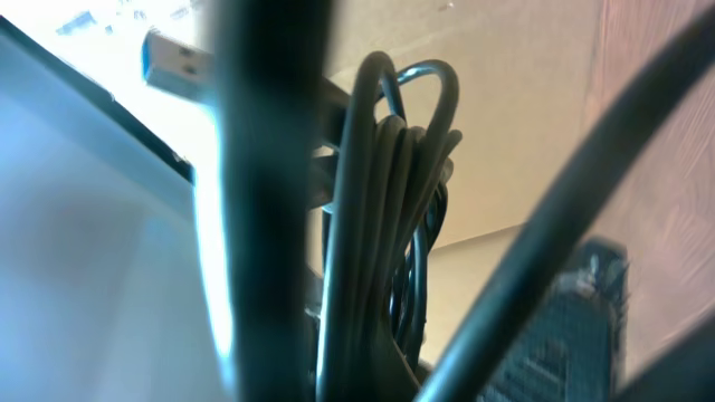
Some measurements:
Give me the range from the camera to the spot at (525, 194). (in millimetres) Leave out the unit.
918
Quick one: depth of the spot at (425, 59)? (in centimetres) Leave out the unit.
58.8
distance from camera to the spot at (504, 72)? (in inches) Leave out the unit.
24.5
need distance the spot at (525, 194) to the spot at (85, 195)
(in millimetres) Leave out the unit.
2605
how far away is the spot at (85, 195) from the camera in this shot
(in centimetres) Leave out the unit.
233.7
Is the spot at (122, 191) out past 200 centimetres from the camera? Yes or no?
yes
